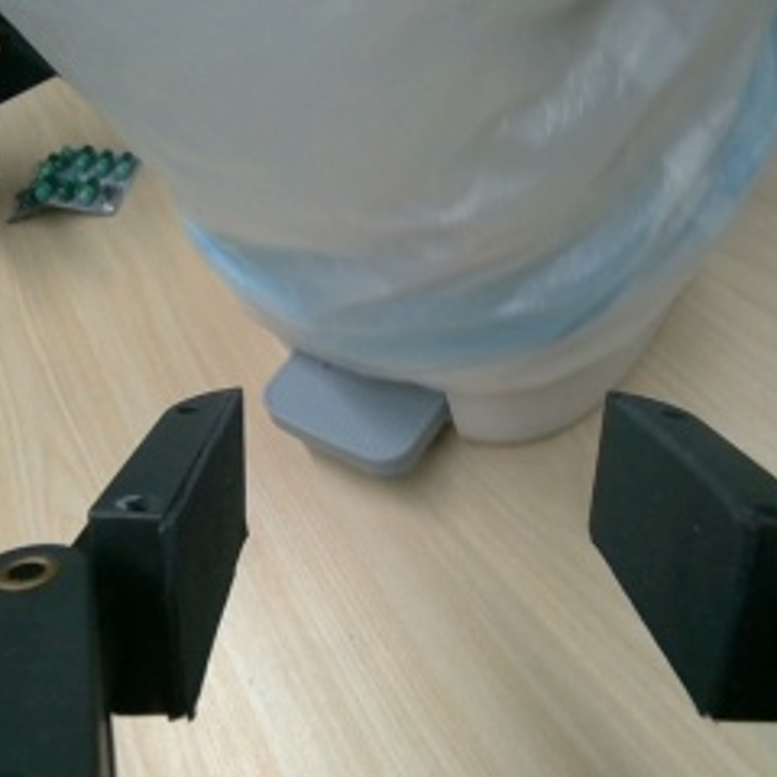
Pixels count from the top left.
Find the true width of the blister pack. 0.063 m.
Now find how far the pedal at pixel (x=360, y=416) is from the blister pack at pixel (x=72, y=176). 0.282 m.
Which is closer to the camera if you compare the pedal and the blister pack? The pedal.
